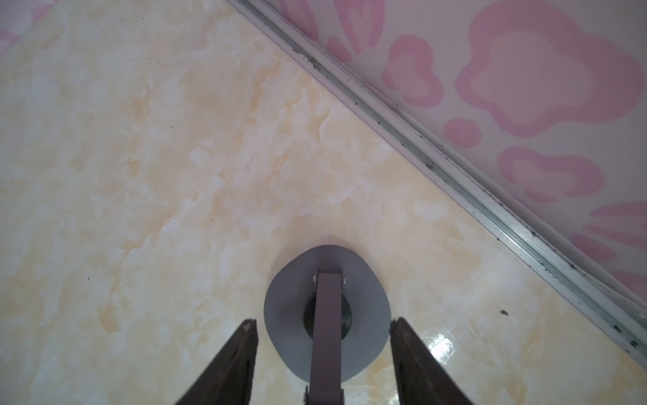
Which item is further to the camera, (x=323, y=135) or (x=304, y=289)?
(x=323, y=135)

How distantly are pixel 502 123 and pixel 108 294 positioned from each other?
1.071 feet

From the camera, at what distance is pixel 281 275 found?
6.36 inches

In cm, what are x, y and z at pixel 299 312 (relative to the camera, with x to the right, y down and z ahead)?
(-1.5, 7.0, 15.6)

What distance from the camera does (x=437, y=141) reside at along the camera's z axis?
228 mm

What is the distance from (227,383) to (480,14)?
20.5cm

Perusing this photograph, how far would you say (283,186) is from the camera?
0.180 metres

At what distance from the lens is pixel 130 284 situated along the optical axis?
0.577 ft

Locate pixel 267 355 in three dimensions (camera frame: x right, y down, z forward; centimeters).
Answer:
(-3.9, 10.4, 16.5)

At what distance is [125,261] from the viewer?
0.585 ft

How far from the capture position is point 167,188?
18.4cm

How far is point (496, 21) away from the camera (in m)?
0.128

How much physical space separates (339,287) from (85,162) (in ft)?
0.757

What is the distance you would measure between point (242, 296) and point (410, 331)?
130 millimetres

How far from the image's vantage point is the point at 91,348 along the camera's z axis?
0.561 feet

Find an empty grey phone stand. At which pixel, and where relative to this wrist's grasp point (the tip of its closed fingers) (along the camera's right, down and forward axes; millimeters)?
(290, 316), offset (-20, 23, 62)

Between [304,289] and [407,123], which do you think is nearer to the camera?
[304,289]

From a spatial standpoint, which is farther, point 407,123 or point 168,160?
point 407,123
